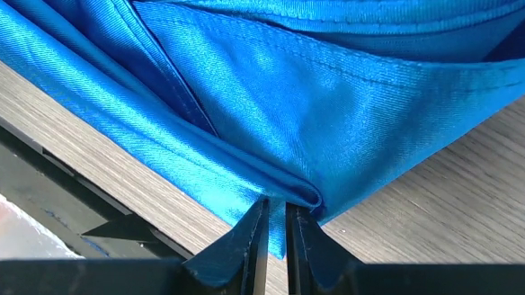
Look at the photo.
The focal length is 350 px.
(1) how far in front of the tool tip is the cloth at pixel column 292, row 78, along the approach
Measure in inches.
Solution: 0.5
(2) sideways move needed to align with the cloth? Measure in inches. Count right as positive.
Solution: +0.2
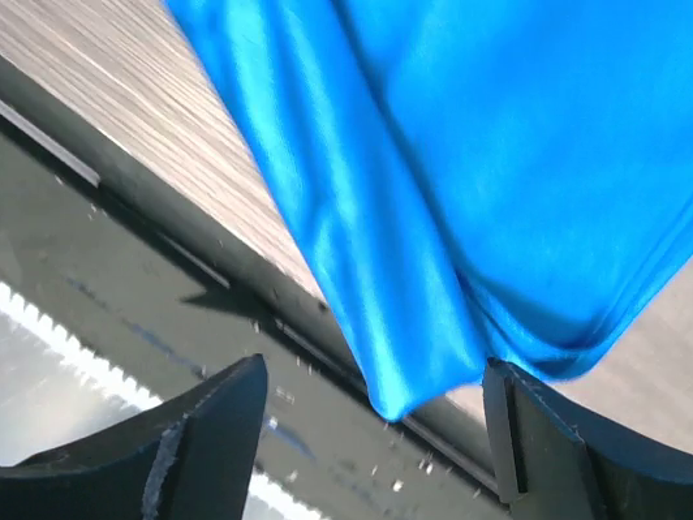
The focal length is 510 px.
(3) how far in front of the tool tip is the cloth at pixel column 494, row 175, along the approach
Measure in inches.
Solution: 3.4
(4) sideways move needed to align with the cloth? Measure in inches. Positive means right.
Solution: +1.8
